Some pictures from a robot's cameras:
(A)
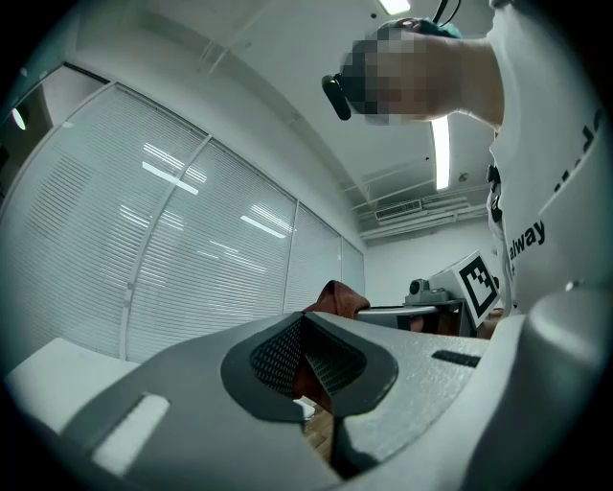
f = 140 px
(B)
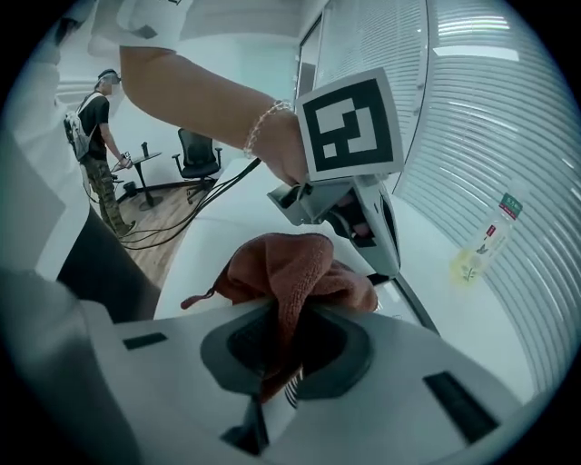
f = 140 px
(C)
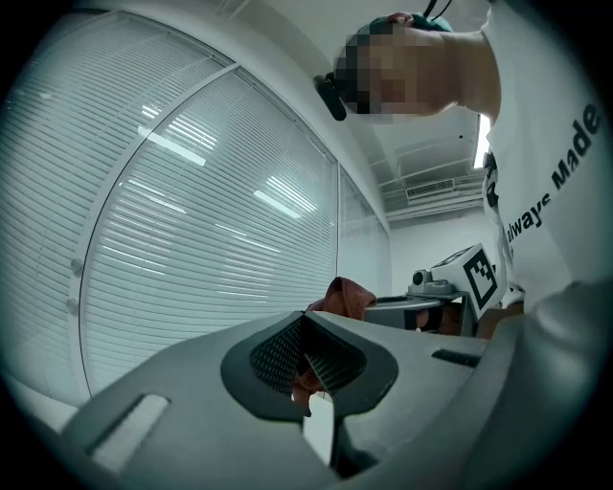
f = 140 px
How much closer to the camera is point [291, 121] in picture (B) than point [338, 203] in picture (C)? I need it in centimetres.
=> 60.3 cm
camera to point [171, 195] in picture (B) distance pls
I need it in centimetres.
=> approx. 175.7 cm
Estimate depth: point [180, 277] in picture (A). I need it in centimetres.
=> approx. 43.5 cm
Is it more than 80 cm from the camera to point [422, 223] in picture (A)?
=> yep
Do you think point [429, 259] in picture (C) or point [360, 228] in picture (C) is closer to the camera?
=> point [360, 228] in picture (C)
